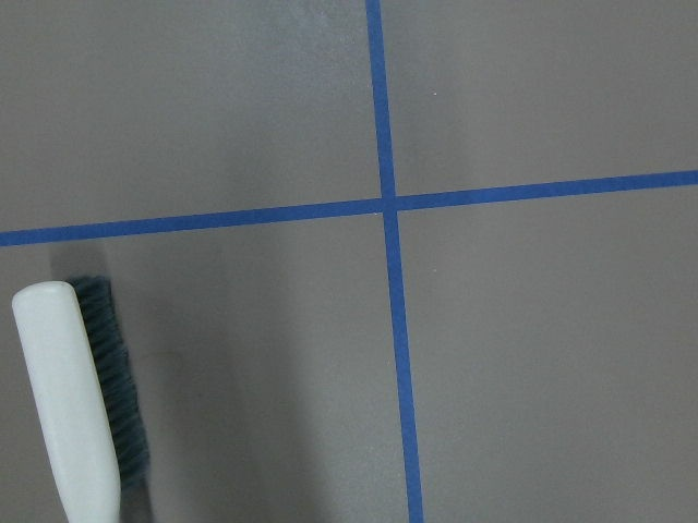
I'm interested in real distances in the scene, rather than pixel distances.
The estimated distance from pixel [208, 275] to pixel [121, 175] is 4 inches.
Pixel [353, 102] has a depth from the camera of 14 inches.
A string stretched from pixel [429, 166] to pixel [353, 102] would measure 3 inches.
